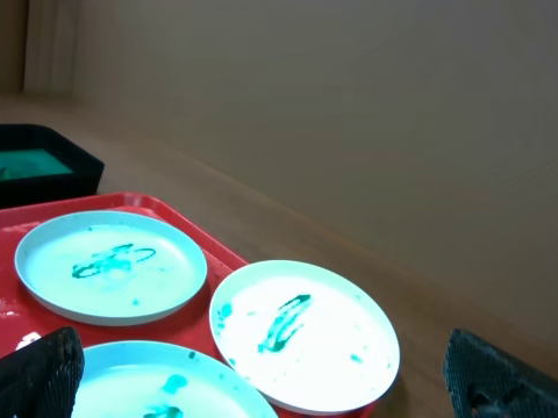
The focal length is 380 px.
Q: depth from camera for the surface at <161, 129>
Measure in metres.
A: 0.831 metres
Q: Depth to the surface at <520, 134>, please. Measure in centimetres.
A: 51.5 centimetres
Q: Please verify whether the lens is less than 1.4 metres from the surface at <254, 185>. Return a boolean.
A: true
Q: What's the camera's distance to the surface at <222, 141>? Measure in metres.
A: 0.754 metres
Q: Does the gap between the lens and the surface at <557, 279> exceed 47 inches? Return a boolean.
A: false
